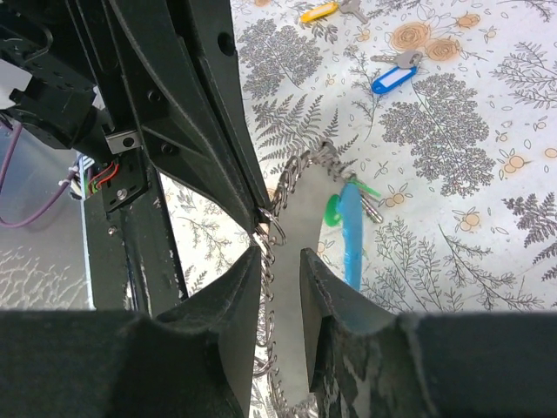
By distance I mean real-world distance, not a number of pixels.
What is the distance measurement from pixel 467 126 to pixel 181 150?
25.1 centimetres

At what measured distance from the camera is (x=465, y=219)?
0.897 feet

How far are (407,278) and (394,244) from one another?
0.03 metres

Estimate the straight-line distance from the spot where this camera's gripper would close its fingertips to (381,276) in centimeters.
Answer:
16.2

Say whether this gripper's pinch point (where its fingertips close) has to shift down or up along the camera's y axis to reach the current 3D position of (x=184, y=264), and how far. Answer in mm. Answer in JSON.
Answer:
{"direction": "down", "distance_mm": 37}

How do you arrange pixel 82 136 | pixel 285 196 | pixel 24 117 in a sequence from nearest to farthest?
1. pixel 285 196
2. pixel 24 117
3. pixel 82 136

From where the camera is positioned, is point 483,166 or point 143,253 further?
point 143,253

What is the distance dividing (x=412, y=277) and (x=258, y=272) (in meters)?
0.19

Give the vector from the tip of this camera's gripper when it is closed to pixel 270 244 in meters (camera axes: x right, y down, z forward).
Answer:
(-0.005, -0.004, 0.007)

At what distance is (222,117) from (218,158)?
0.062 ft

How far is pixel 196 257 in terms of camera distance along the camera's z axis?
369 mm

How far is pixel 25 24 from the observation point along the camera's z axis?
221 millimetres

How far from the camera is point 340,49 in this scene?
0.39 meters

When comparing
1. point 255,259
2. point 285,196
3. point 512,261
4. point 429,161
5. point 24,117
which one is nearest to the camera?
point 255,259

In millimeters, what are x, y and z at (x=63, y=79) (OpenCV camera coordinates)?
(-166, -102, 257)

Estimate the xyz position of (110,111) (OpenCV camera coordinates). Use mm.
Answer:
(-90, -53, 177)

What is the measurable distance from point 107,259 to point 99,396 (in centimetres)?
43.9

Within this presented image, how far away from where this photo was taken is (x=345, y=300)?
0.09m

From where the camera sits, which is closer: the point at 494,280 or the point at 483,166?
the point at 494,280

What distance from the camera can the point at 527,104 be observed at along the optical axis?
285 millimetres

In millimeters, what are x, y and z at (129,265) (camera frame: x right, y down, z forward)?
(-180, 62, 402)

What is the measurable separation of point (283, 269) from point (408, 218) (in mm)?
168

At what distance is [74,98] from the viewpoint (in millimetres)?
387

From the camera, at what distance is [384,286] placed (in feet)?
0.92

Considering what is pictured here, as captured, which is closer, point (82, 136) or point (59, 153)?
point (82, 136)

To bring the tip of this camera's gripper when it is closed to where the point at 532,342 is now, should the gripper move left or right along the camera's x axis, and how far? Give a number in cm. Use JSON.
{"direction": "right", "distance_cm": 2.5}

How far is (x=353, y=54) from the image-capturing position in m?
0.38
